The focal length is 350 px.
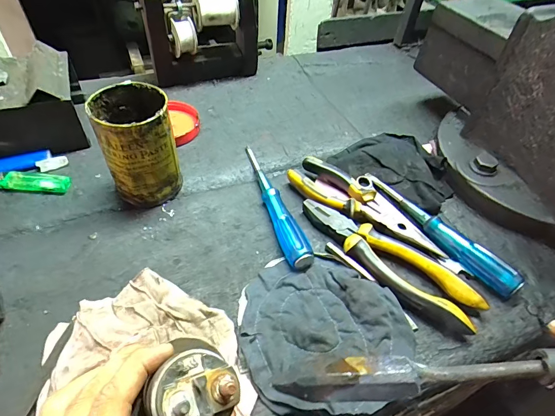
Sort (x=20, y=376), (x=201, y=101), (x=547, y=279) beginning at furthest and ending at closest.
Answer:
(x=201, y=101)
(x=547, y=279)
(x=20, y=376)

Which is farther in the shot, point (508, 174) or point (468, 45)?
point (468, 45)

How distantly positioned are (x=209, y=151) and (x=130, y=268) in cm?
19.2

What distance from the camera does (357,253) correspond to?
36.3cm

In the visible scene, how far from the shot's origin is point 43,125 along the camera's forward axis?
0.423 metres

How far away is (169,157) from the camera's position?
37.9 centimetres

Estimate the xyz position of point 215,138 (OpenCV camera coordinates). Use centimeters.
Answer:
(-8.7, -9.8, 49.6)

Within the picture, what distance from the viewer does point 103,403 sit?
0.196 meters

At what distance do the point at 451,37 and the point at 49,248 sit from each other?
56.3cm

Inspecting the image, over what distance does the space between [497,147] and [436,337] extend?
0.837 feet

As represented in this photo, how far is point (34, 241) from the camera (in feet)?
1.220

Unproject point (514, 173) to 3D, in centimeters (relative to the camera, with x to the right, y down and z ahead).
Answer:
(28.0, -4.0, 41.7)

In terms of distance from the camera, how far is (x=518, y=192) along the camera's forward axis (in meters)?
0.407

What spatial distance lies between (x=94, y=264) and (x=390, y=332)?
29.5 cm

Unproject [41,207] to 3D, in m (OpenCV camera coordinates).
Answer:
(-0.267, -0.001, 0.399)

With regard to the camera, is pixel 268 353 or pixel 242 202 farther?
pixel 242 202

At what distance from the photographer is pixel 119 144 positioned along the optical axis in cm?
33.6

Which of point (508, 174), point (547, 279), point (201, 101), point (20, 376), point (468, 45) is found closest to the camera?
point (20, 376)

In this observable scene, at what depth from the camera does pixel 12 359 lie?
0.300 meters

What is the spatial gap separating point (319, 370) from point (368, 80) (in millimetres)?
568

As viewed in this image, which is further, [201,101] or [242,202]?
[201,101]

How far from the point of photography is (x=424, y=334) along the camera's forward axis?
1.055ft

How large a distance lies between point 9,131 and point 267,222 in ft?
1.042
